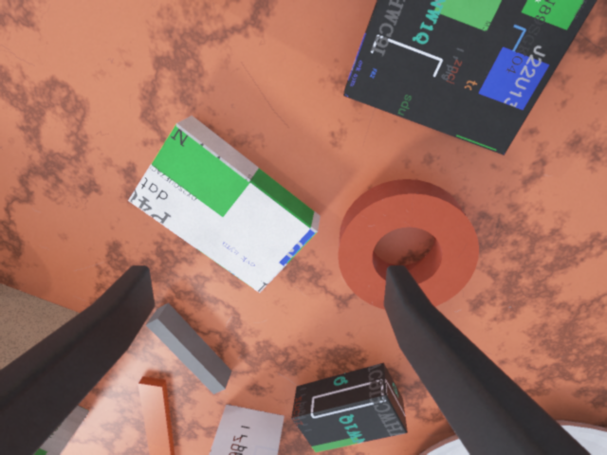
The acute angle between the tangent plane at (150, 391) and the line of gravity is 90°.
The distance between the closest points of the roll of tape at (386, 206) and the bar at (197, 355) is 11 cm.
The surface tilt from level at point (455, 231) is 0°.
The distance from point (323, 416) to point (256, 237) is 12 cm.
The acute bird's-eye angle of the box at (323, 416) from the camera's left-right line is 27°.
